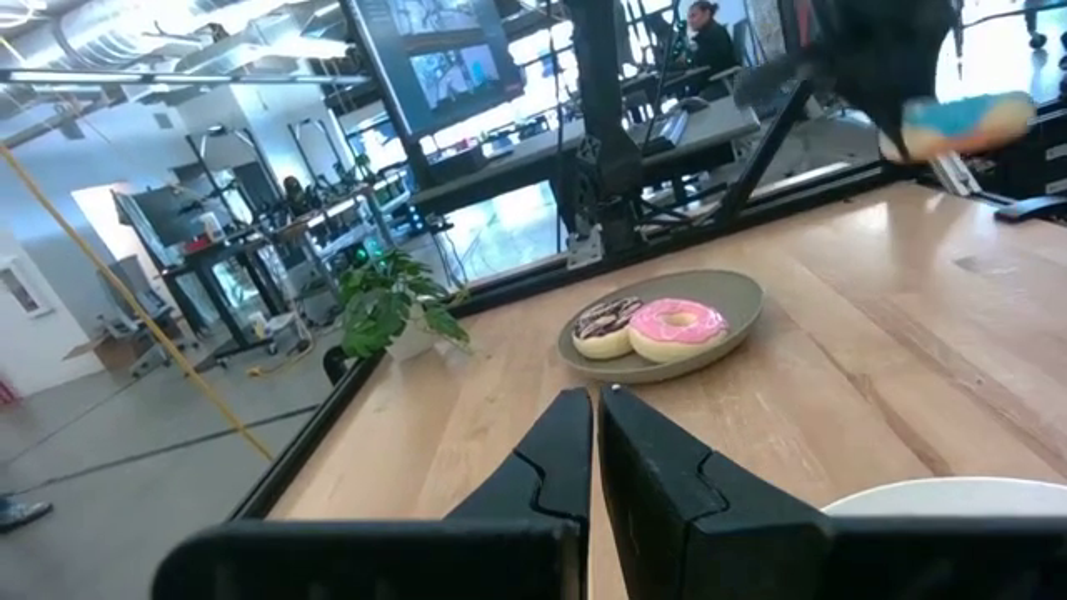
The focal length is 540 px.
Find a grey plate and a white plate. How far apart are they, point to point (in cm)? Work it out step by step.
Grey plate: pixel (724, 290), depth ≈ 52.8 cm
White plate: pixel (946, 497), depth ≈ 24.8 cm
Gap across the image ≈ 10.4 cm
Depth gap = 52.8 - 24.8 = 28.0 cm
Straight-line distance = sqrt(gap across the image^2 + depth gap^2) = sqrt(10.4^2 + 28.0^2) = 29.9 cm
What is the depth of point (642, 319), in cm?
47.9
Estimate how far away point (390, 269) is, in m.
0.693
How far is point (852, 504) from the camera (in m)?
0.262
